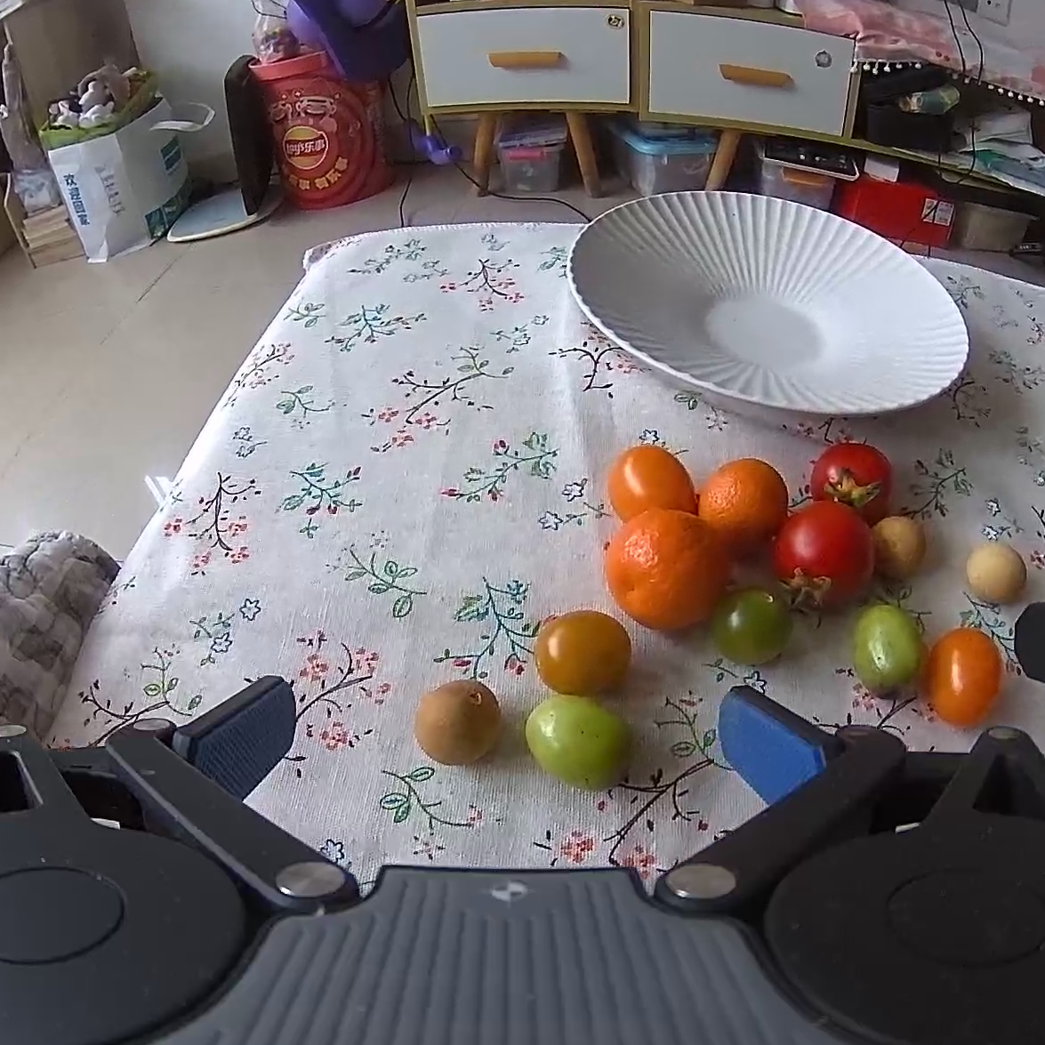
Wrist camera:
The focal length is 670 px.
Which is closer to the camera if you compare the brown fruit located at (457,720) and the red drum located at (328,140)? Answer in a sentence.
The brown fruit is closer.
How wide is the brown fruit located at (457,720) where the fingers would close on it (cm)? Tell me briefly.
Around 2.8 cm across.
Between the brown fruit located at (457,720) and the white ribbed plate located at (866,372), how far is it (cm)? Answer in a sentence.
It's about 24.1 cm.
